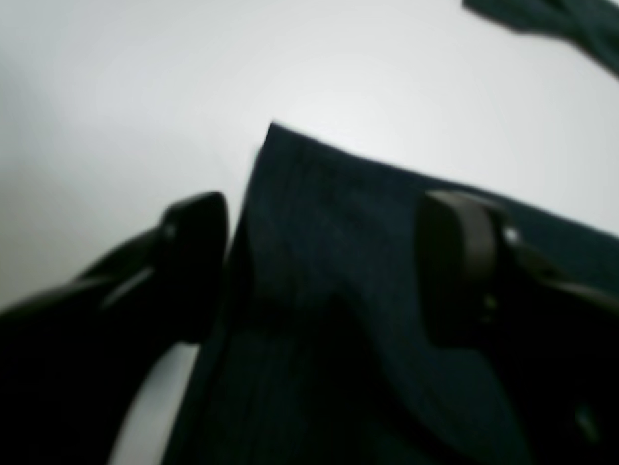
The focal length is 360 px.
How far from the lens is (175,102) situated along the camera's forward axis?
166 mm

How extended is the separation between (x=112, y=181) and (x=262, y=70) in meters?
0.087

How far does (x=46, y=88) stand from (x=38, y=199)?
0.050 m

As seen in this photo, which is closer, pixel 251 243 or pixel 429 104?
pixel 251 243

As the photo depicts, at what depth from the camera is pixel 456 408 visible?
13.4 cm

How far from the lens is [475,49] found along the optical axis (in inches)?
8.40

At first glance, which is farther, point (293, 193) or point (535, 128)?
point (535, 128)

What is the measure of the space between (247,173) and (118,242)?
58 mm

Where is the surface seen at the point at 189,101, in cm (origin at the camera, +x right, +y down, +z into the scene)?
(-5.4, -5.9, 16.8)

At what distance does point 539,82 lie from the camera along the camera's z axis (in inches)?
8.52

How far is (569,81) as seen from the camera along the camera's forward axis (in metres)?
0.222

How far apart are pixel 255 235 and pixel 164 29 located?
0.372 feet

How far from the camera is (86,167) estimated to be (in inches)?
5.93

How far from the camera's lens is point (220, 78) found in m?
0.175

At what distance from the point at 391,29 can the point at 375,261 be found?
0.141 metres

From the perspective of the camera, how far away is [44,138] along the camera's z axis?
0.151 m

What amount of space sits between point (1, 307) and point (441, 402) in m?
0.162

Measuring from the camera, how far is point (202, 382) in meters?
0.125

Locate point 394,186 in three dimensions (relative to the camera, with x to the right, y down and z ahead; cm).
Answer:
(3.8, -2.1, 16.2)

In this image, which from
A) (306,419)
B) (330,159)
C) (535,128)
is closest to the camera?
(306,419)

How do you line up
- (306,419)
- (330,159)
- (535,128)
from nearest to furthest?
(306,419)
(330,159)
(535,128)

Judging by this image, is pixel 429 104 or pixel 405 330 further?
pixel 429 104

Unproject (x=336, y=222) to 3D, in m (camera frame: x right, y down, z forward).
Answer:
(0.011, -0.004, 0.150)
